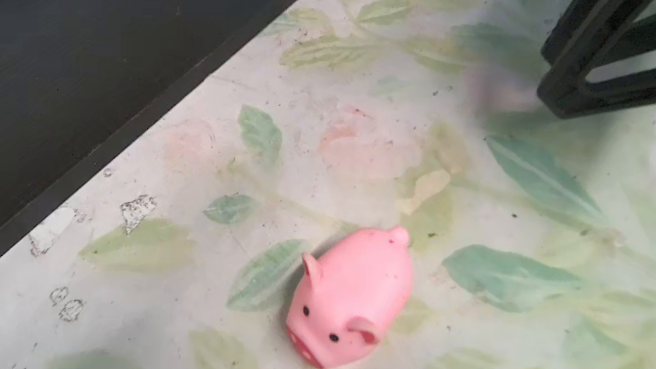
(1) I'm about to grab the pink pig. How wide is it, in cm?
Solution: 4.0cm
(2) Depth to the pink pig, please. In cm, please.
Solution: 14.0cm
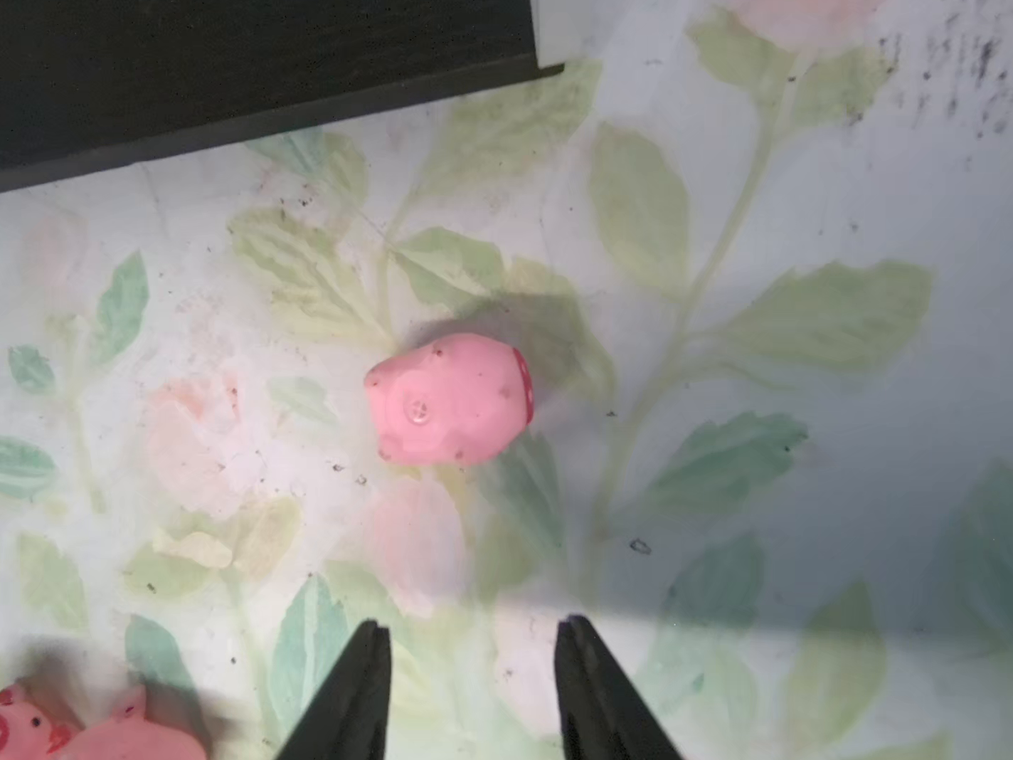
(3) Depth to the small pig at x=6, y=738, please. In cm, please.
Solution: 14.2cm
